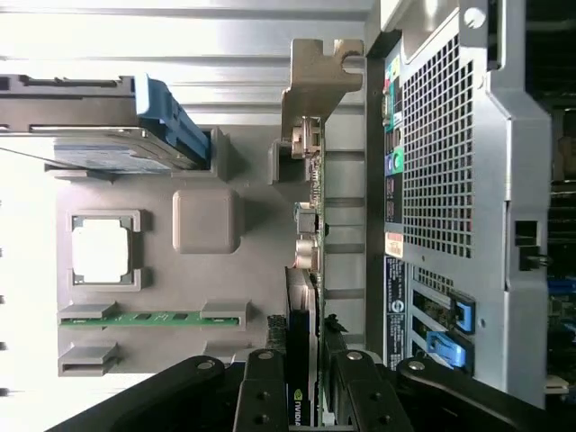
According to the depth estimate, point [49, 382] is 30 centimeters from the camera.
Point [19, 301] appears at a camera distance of 30 centimeters.
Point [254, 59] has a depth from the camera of 30 centimeters.
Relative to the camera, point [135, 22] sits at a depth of 30 centimeters.
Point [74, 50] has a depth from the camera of 30 centimeters.
